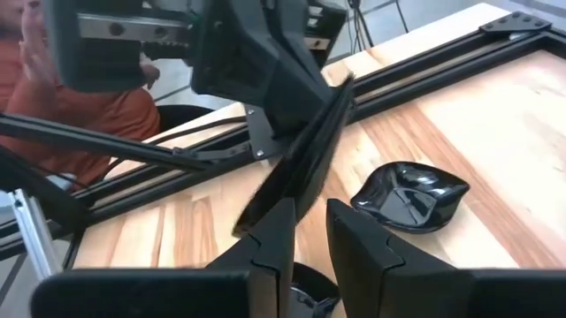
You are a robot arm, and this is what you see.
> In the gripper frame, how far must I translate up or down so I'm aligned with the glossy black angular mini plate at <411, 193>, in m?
Down: 0.081 meters.
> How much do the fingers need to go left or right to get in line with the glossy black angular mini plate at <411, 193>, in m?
Right: 0.121 meters.
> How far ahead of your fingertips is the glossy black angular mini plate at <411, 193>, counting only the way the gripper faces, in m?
0.169 meters.
